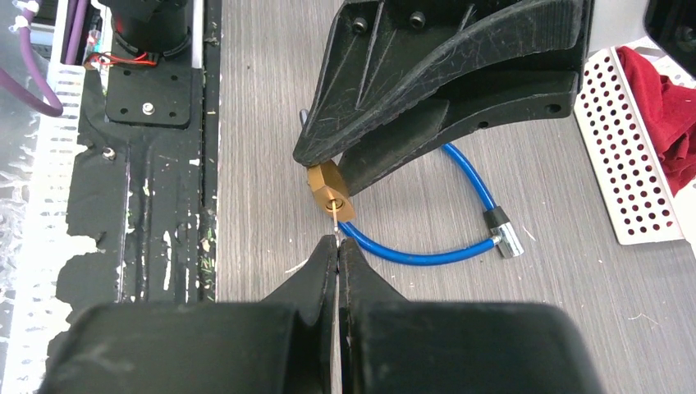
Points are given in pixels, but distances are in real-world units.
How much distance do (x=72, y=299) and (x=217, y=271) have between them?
108 mm

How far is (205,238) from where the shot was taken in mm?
320

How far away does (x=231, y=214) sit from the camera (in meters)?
0.334

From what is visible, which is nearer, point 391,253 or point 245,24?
point 391,253

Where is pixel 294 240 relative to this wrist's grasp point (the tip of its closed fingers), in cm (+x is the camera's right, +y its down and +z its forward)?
(-4.5, 2.0, 19.7)

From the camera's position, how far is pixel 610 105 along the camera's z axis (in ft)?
1.627

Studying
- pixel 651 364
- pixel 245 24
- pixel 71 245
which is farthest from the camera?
pixel 651 364

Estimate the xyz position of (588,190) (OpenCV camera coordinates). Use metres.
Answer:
(0.356, -0.017, 0.510)

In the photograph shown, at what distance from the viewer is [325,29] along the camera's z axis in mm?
433

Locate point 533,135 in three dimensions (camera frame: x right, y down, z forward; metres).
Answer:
(0.271, -0.095, 0.503)

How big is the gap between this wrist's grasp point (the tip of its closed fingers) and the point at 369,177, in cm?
4.8

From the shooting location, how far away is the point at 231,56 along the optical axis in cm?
38.1

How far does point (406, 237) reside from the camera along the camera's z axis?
1.274ft

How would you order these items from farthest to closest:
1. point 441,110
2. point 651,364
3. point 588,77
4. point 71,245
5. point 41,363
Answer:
point 588,77, point 651,364, point 71,245, point 41,363, point 441,110

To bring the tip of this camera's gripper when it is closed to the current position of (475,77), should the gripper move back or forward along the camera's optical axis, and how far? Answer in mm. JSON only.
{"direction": "forward", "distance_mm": 23}

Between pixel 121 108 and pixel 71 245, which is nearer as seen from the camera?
pixel 71 245

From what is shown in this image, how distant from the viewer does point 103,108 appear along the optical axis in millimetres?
316

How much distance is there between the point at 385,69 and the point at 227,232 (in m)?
0.230

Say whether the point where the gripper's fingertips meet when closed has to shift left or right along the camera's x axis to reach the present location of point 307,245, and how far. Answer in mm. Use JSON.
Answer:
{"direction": "left", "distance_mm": 33}

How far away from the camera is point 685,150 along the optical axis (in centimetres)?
48.1

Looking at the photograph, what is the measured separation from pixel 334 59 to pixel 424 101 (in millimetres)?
50

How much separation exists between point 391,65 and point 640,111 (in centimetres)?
49.1

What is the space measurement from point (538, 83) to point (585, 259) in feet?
1.348

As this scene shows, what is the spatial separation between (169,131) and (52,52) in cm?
12.2

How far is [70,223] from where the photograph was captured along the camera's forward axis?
0.934 feet

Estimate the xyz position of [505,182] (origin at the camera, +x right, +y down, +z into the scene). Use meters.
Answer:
(0.211, -0.024, 0.460)
